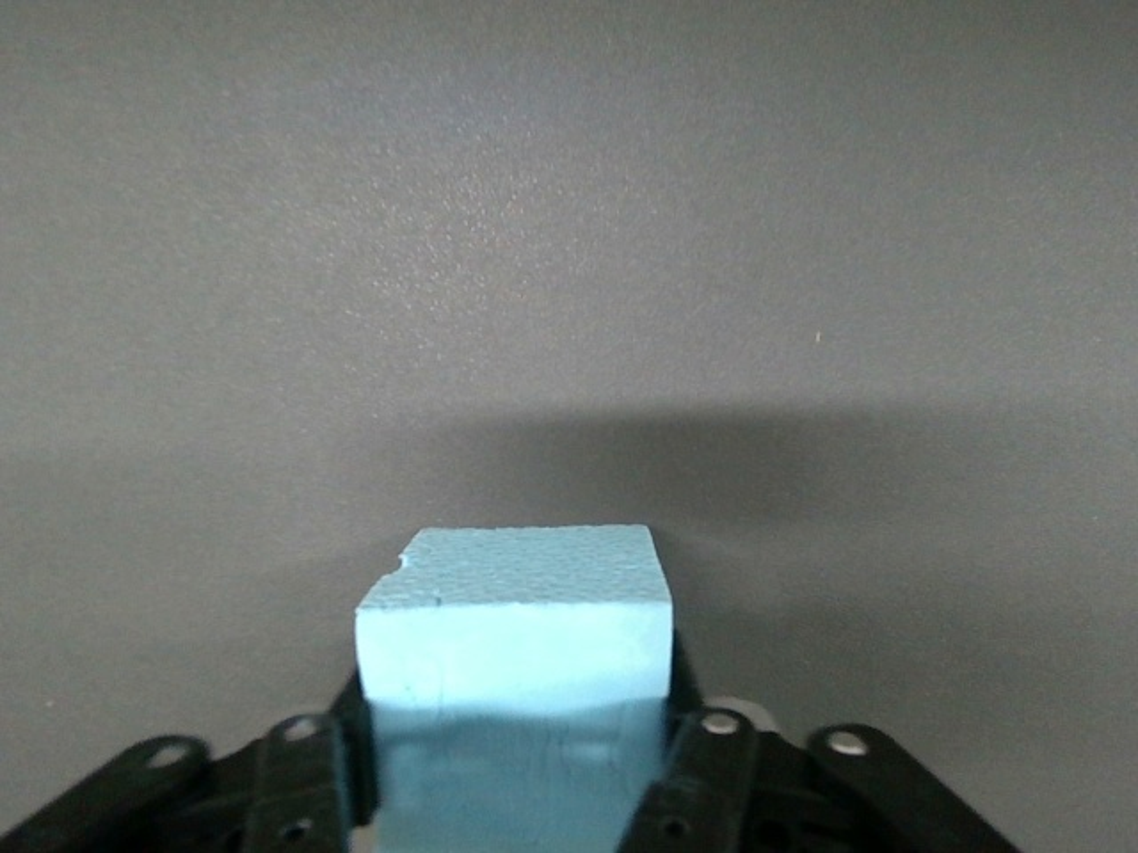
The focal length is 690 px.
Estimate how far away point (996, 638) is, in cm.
17.6
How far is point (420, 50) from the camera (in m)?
0.164
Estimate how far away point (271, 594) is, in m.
0.178
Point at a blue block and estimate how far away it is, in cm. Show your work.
Position in the image: (516, 647)
Edges: (365, 689), (667, 689)
Size in the image = 667 − 365 = 302 px
Real size ≈ 5.5 cm
Depth = focal length × real size / size in the image = 690 × 5.5 / 302 = 12.6 cm
